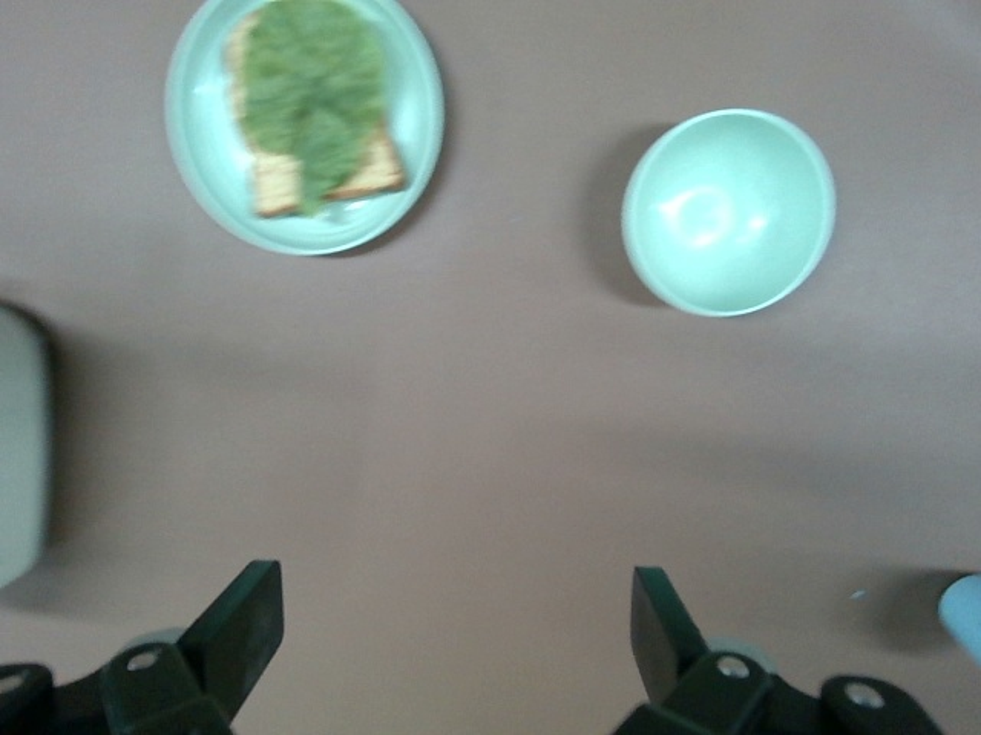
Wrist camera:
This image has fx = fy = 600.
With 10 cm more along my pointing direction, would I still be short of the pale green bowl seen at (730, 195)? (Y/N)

Y.

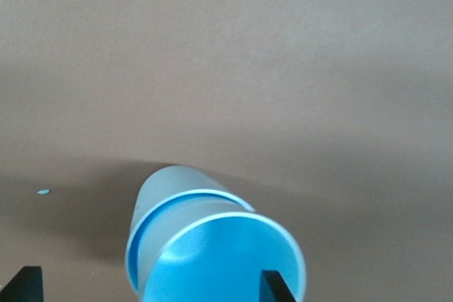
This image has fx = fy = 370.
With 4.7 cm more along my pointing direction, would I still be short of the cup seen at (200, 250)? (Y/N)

Y.

